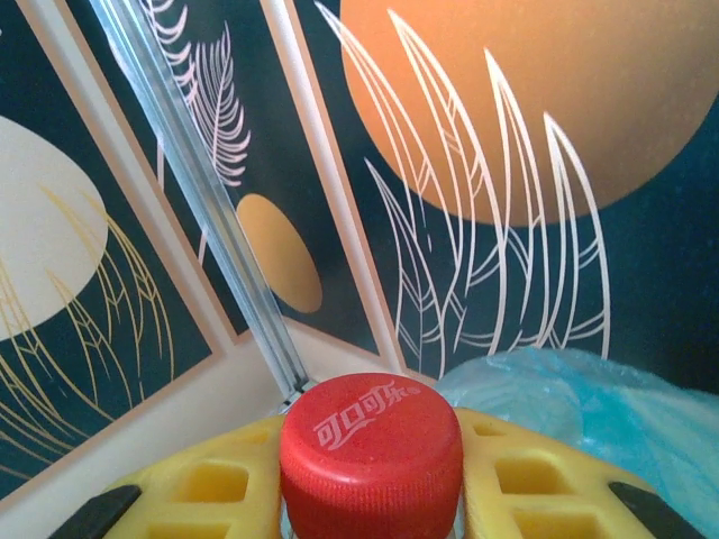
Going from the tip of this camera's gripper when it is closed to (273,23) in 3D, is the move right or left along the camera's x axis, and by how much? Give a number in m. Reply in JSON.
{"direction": "left", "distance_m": 0.072}

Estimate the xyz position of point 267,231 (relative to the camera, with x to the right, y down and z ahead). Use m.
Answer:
(-0.117, -0.054, 0.569)

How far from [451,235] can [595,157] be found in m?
0.126

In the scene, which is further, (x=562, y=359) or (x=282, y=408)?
(x=282, y=408)

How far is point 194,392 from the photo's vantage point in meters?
0.648

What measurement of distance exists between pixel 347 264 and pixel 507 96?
0.843ft

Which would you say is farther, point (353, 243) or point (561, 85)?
point (353, 243)

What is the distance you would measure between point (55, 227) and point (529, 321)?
0.513 meters

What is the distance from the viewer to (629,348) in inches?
11.24

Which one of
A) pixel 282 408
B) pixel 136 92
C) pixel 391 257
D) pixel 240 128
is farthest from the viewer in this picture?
pixel 282 408

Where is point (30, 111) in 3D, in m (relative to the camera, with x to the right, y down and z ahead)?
(-0.352, -0.174, 0.471)

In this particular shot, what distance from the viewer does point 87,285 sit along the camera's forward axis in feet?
1.753

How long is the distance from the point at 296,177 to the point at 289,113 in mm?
68

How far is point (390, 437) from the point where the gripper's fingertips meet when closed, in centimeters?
2.7

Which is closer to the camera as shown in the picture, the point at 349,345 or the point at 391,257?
the point at 391,257

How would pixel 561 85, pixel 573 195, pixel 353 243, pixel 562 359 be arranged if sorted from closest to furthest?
pixel 562 359 → pixel 561 85 → pixel 573 195 → pixel 353 243

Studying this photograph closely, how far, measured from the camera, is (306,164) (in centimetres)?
43.2

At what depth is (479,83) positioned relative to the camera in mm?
264

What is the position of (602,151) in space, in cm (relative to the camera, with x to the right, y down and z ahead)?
(13.0, -6.6, 23.5)

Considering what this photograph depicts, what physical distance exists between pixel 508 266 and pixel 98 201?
0.475 meters

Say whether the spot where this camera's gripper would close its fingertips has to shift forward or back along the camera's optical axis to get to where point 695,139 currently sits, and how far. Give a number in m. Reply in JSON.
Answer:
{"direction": "forward", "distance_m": 0.110}

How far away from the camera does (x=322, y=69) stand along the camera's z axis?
35.0 centimetres

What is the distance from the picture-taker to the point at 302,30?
1.123 ft

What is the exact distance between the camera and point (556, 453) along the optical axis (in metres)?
0.069

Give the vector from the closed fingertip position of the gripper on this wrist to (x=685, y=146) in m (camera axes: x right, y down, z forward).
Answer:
(0.152, -0.095, 0.114)

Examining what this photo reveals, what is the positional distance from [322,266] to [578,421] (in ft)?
1.208

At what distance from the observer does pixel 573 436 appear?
0.592 feet
